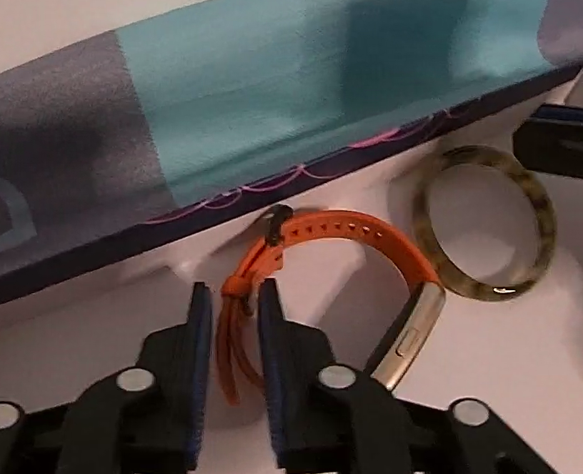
| viewer distance to the white-lined tray at 538,383 | 135 millimeters |
| the point at 200,164 compared to the point at 432,304, nearer | the point at 432,304 |
| the point at 25,82 depth | 136 millimeters |
| closest between the point at 413,39 and the point at 323,361 | the point at 323,361 |
| the point at 572,339 z-depth | 143 millimeters |
| sensor-to-point at 514,74 distance | 243 millimeters |
